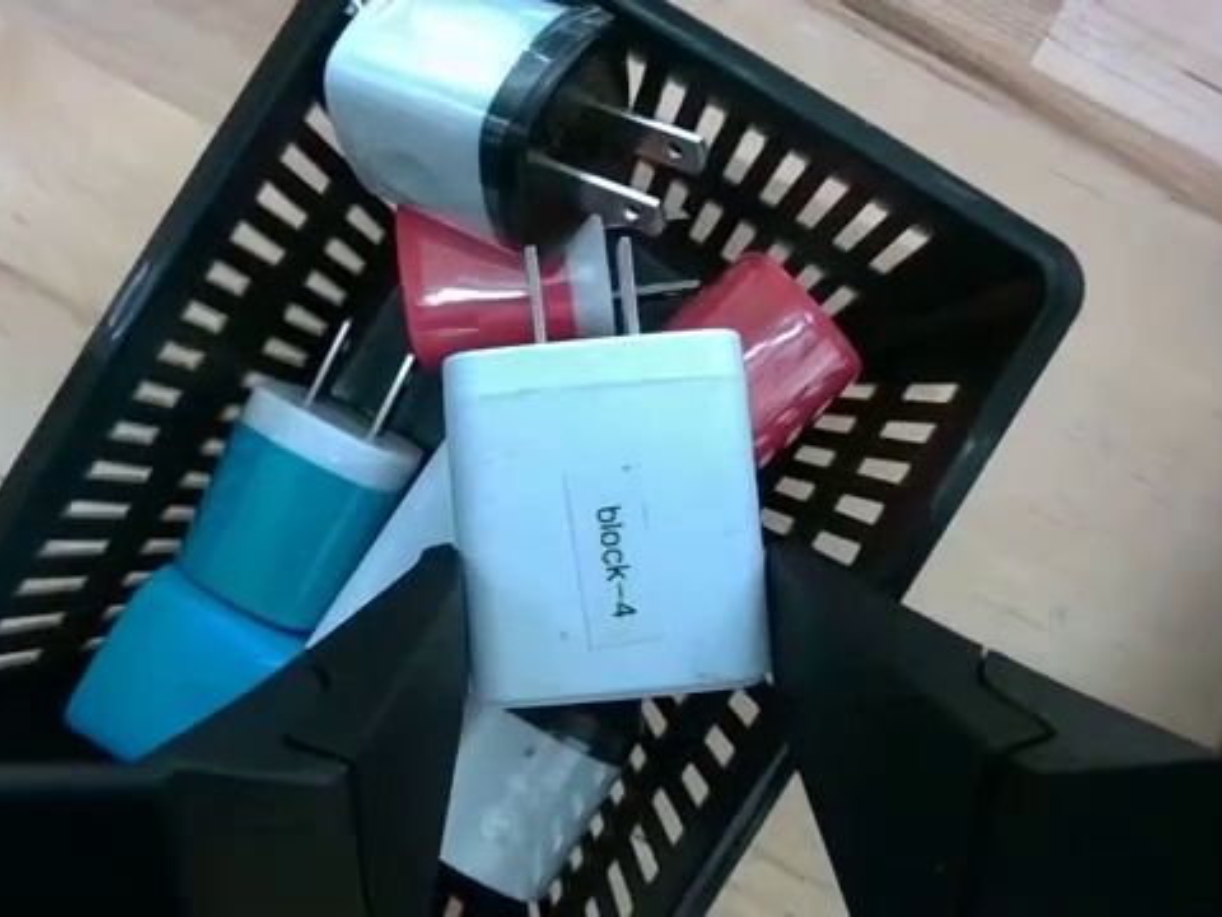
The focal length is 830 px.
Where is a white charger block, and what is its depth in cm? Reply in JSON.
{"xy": [596, 424], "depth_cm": 10.9}
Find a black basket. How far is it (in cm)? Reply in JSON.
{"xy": [953, 317], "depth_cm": 12.7}
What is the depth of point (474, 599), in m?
0.11
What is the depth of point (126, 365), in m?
0.12
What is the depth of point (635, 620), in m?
0.10
